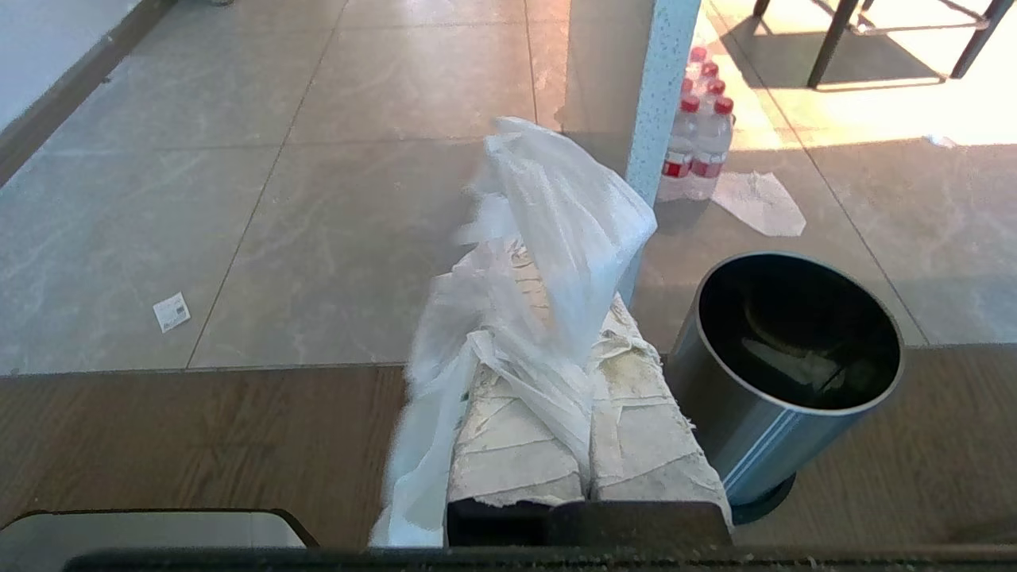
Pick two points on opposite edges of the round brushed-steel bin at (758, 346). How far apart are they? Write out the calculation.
Real span: about 19.4 cm
Edges: (703, 279), (834, 437)
Apparent span = sqrt((834 - 703)^2 + (437 - 279)^2) = 205 px
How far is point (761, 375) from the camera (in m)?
0.64
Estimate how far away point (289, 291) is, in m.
0.94
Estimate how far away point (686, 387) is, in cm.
56.8
